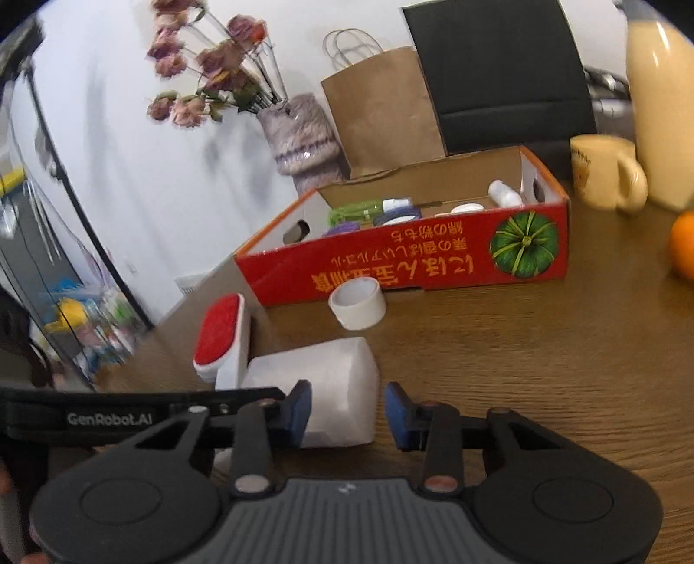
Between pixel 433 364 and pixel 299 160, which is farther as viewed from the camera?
pixel 299 160

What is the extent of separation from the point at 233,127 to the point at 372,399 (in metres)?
0.79

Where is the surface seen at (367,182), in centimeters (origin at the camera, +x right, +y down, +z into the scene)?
(2.8, -19.9, 46.1)

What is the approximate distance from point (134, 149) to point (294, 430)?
49.06 inches

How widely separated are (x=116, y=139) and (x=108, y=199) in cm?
37.4

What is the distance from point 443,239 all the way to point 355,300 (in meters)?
0.10

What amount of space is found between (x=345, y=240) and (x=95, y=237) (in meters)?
0.82

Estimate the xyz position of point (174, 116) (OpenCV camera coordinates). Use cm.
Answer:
(-33.2, -37.4, 46.3)

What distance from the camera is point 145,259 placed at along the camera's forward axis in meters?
1.28

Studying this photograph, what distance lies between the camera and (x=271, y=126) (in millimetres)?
524

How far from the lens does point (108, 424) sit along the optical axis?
85 millimetres

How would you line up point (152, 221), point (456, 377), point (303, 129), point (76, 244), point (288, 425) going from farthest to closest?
point (76, 244), point (152, 221), point (303, 129), point (456, 377), point (288, 425)

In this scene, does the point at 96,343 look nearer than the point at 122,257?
No

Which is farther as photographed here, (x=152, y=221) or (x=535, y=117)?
(x=152, y=221)

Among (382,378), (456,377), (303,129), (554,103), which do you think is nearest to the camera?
(456,377)

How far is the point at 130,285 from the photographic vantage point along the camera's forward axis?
5.042 feet

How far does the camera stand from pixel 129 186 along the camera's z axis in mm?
1003

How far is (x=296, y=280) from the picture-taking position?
0.33m

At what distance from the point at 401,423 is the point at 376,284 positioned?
0.19 metres

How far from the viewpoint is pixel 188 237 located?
1.04 meters

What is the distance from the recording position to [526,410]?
159 millimetres

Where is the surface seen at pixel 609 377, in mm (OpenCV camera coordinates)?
(159, 39, 146)

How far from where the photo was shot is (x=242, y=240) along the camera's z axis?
94.4cm
